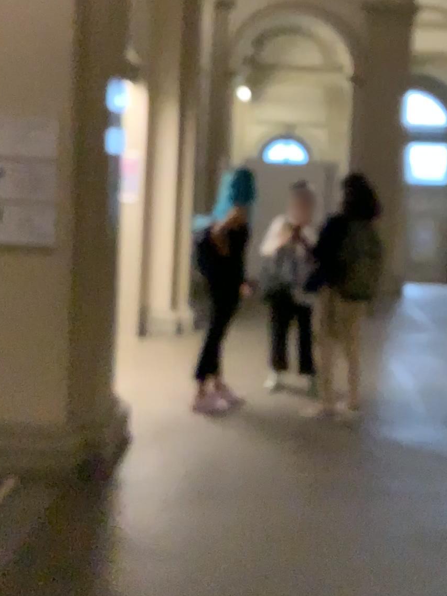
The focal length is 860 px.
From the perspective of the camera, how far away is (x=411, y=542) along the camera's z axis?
3.81 metres

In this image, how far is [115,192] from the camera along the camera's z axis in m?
4.76

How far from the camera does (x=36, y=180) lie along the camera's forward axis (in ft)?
14.4

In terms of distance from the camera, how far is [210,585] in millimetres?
3385

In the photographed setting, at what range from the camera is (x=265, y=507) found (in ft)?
13.7

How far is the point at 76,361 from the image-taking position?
4705mm

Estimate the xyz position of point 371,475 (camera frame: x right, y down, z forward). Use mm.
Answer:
(786, 939, 4617)

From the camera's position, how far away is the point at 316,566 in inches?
141

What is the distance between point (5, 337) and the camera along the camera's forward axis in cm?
454

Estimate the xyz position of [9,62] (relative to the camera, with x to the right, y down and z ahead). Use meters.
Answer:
(-1.08, -1.19, 4.34)

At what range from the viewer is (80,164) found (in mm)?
4489

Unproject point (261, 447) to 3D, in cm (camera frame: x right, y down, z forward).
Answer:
(22, 86, 503)
